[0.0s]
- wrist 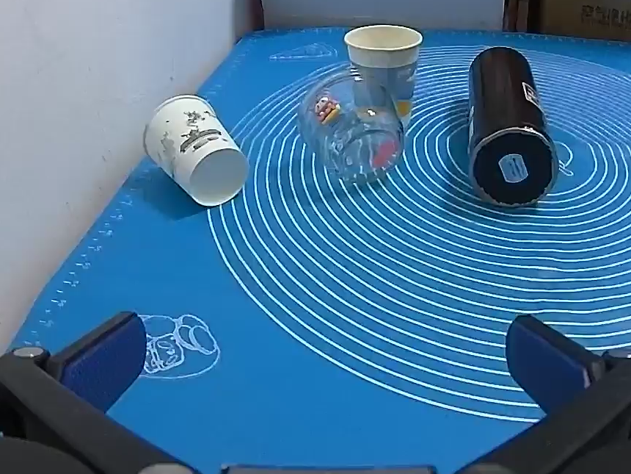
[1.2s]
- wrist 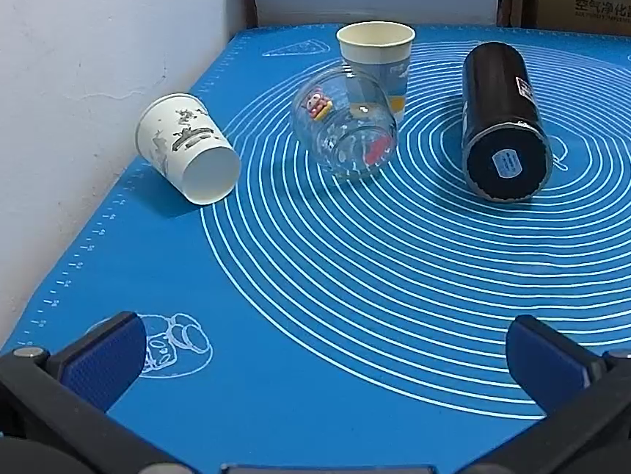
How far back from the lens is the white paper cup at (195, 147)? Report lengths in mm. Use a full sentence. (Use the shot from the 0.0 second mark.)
The camera sees the white paper cup at (195, 147) at a depth of 397 mm.
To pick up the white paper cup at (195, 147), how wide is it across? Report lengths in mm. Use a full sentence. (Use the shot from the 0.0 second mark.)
In reality, the white paper cup at (195, 147) is 57 mm wide.
